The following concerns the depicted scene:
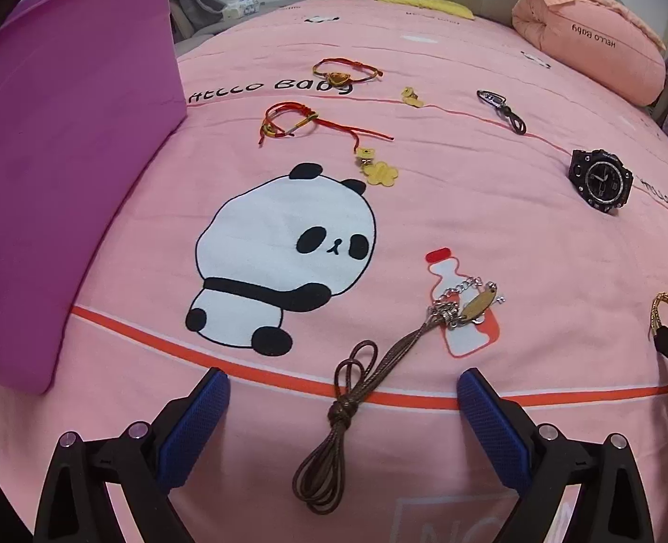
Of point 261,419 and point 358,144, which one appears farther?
point 358,144

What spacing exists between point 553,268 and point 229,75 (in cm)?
40.4

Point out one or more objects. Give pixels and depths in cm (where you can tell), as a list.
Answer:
- purple tray (62,173)
- brown cord necklace (345,413)
- yellow flower charm (382,175): 16.8 cm
- metal pendant (474,304): 12.0 cm
- dark clasp (503,109): 23.1 cm

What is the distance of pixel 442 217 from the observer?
150 mm

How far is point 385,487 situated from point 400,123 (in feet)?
0.77

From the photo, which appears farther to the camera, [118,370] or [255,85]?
[255,85]

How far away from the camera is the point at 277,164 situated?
0.18 metres

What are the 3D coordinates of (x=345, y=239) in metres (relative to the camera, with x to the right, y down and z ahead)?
(0.006, -0.016, 0.142)

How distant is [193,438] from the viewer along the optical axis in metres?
0.07

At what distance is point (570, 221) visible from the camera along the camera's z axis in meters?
0.15

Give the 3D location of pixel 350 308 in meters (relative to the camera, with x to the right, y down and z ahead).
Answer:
(0.007, 0.016, 0.123)

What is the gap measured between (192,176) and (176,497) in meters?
0.19

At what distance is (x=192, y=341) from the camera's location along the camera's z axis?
116 mm

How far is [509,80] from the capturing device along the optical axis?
0.31m

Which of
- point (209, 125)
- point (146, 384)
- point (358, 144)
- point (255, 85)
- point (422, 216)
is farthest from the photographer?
point (255, 85)

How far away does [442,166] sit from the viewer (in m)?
0.17

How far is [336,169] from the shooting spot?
0.17 metres

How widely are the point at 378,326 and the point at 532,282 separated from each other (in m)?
0.09
